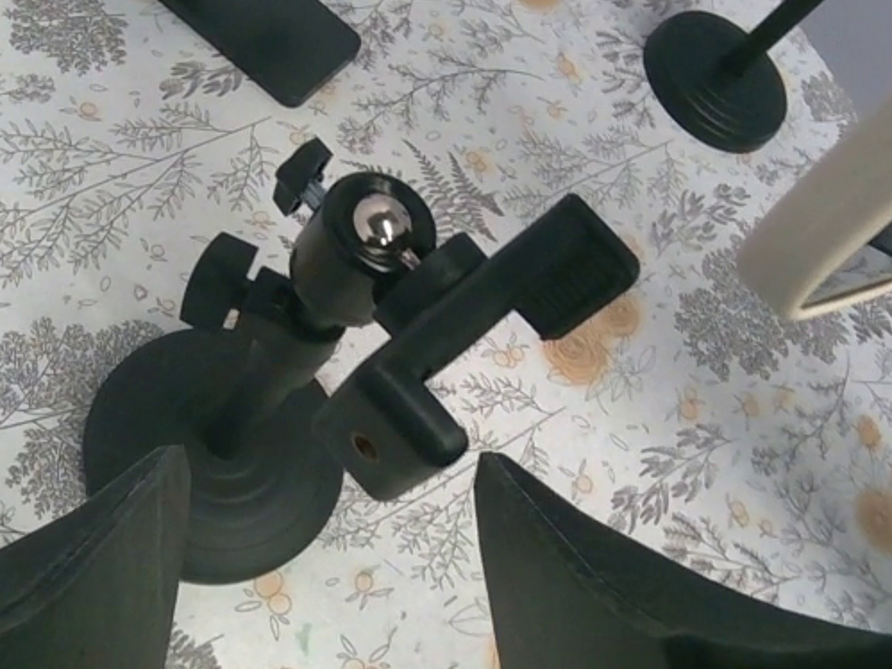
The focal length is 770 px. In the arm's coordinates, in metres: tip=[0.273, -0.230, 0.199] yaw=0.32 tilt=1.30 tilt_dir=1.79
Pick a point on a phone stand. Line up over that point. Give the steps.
Phone stand: at (261, 516)
Going straight down, the gripper lands at: (335, 467)
Gap right in the picture: about 0.024 m (measured in the arm's xy plane; from this camera angle, the point appears left of the landing spot)
Gap up in the picture: about 0.029 m (measured in the arm's xy plane; from this camera angle, the point appears below the landing spot)
Picture right, in the arm's axes = (cos(yaw), sin(yaw)) = (cos(0.32), sin(0.32)) = (0.949, 0.315)
Picture up, in the arm's axes = (-sin(yaw), cos(yaw)) = (-0.315, 0.949)
Move = gap right * picture right + gap up * picture up = 0.024 * (0.949, 0.315) + 0.029 * (-0.315, 0.949) = (0.014, 0.035) m
Target = tip + move = (0.273, -0.230) + (0.014, 0.035) = (0.287, -0.195) m
Distance to move = sqrt(0.014^2 + 0.035^2) = 0.038 m
Lined up to begin with (within 0.02 m)? 0.038 >= 0.02, so no
